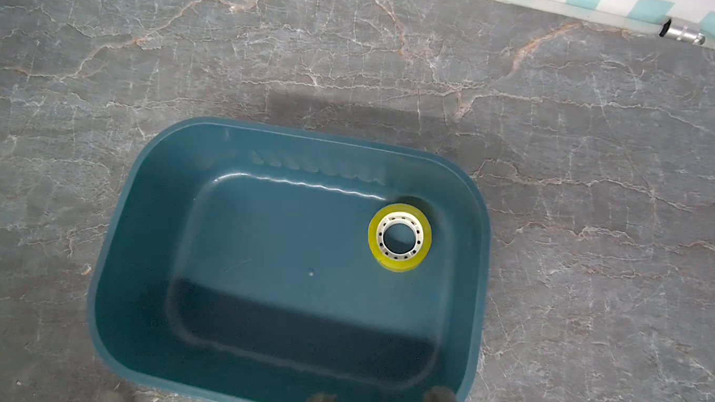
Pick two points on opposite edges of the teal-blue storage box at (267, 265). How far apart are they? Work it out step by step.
Actual size ≈ 24.9 cm
Opposite edges: (108, 230), (484, 314)
Size in pixels = √((484 − 108)² + (314 − 230)²) = 385 px
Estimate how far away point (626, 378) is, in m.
0.260
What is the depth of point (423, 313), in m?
0.273
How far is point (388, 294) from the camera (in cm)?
27.8
